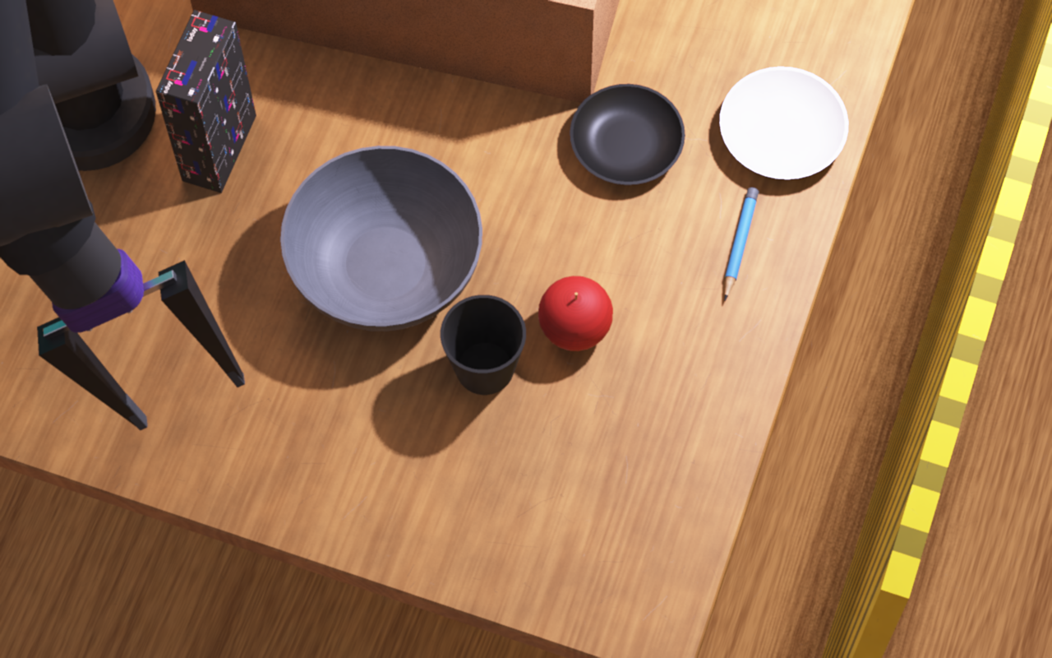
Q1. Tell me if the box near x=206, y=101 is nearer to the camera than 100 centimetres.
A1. No.

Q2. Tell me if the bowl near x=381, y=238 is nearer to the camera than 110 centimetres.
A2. No.

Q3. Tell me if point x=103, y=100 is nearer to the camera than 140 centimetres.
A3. No.

